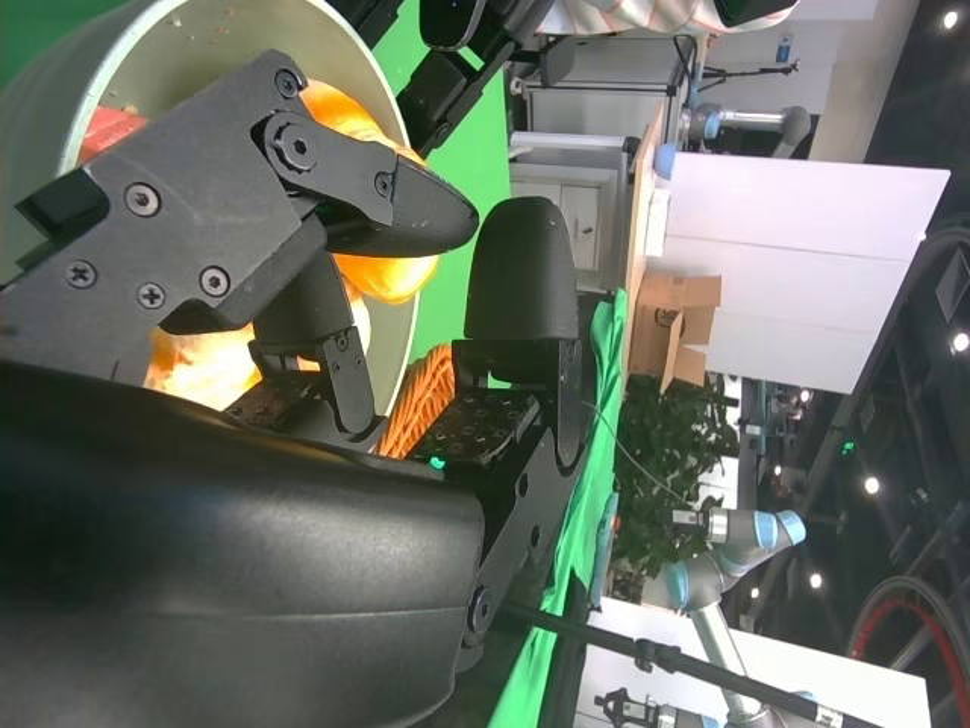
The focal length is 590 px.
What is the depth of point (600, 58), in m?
2.24
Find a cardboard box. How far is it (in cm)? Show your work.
Pixel: (675, 304)
Edges: (670, 382), (680, 276)
Size in the image = √((680 - 670)² + (382 - 276)²) = 106 px
Actual size ≈ 44.0 cm
Distance from the camera = focal length · actual size / size in the image = 590 · 44.0 / 106 = 244.9 cm
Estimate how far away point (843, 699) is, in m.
1.65
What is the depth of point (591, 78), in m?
2.23
